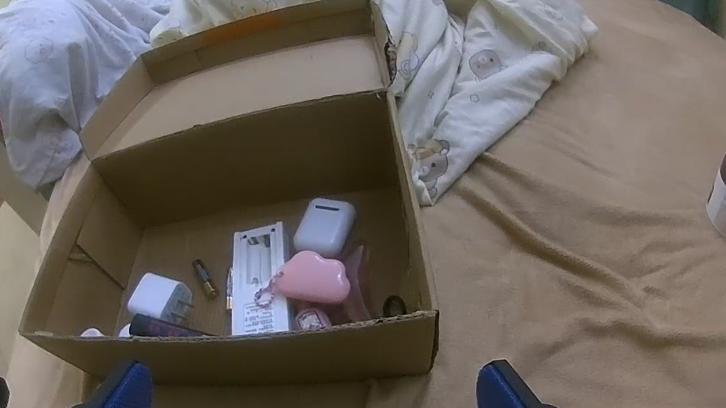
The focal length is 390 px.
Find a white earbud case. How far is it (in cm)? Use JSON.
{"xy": [324, 225], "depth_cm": 31.9}
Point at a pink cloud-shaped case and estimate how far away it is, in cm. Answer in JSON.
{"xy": [318, 279], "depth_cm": 27.6}
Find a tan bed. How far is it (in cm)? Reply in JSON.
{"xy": [575, 353], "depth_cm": 21.7}
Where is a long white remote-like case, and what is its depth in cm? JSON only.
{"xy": [260, 279], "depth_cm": 30.1}
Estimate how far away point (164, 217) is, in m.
0.390
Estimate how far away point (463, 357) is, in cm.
24.4
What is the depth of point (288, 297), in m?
0.285
